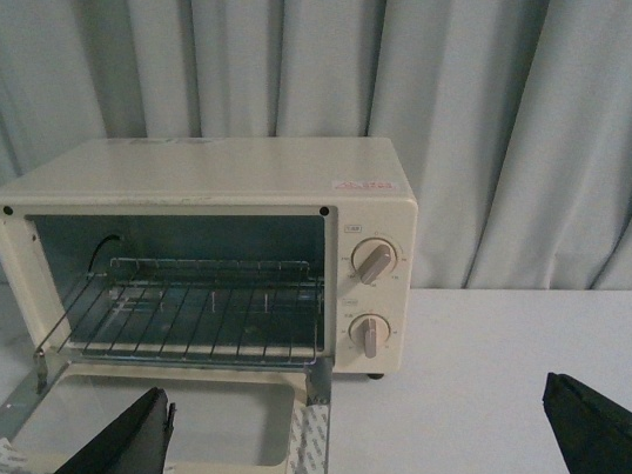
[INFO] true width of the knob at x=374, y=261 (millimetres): 35
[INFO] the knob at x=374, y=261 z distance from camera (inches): 15
